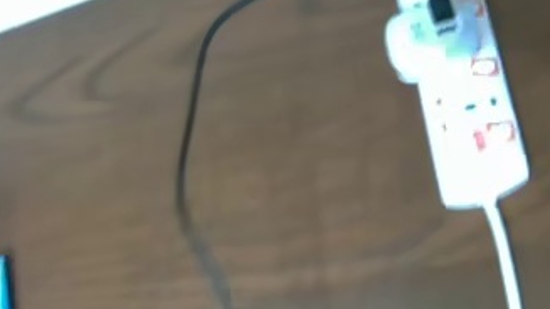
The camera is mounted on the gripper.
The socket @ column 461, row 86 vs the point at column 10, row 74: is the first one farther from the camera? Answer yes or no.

no

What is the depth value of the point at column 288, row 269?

0.445 m

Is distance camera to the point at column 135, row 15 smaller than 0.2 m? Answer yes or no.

no

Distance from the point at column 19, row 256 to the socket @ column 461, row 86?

0.441 m

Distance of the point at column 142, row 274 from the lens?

0.495 m

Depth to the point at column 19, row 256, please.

0.550 m

